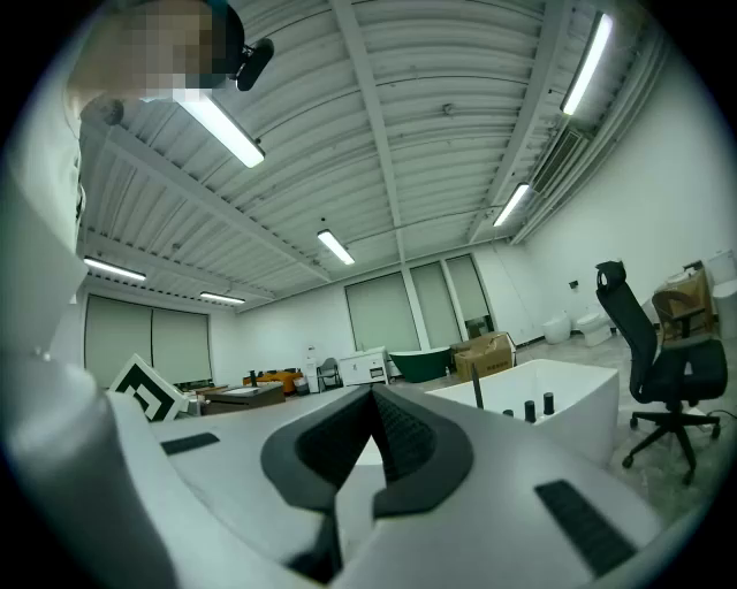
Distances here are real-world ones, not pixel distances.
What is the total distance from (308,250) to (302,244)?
0.744ft

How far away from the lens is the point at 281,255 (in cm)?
310.7

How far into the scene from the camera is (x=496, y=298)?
11.757 feet

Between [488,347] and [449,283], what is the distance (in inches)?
79.96

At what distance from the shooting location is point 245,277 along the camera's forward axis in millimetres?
3490

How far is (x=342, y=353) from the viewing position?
13.452 ft

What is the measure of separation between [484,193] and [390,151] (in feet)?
6.39

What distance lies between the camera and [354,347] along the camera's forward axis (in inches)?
160.53

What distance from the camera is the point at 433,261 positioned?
13.748 feet

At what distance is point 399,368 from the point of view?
344.0 centimetres

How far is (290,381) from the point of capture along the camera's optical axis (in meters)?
3.75

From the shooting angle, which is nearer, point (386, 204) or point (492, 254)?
point (386, 204)

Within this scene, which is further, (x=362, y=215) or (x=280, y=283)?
(x=280, y=283)

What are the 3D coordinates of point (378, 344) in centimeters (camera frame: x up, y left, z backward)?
(-114.5, -17.9, -412.1)

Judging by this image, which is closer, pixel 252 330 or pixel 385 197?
pixel 385 197

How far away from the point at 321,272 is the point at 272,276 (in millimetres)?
1206

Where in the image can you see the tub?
(576, 397)

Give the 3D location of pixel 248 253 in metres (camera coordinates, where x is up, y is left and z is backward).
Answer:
(0.792, 2.222, -2.725)
